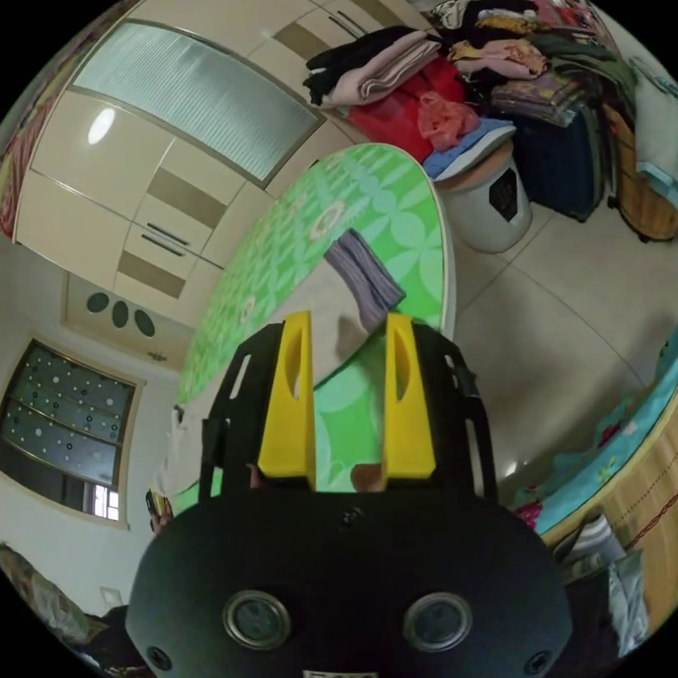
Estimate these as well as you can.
Give the depth of the surface at 173,336 relative to the camera.
A) 1878 mm
B) 958 mm
Answer:
A)
hey which is further back, the surface at 427,183 or the surface at 268,451
A) the surface at 427,183
B) the surface at 268,451
Answer:
A)
Tell me how far into the scene the surface at 443,227 sits, measured from the camera.
A) 144 mm
B) 312 mm
Answer:
A)
Distance of the surface at 201,282 from the lens?
A) 2309 mm
B) 1096 mm
Answer:
B)
Where along the depth axis is the surface at 508,418, counting from the camera?
A) 1349 mm
B) 621 mm
C) 6374 mm
D) 2932 mm
Answer:
B)
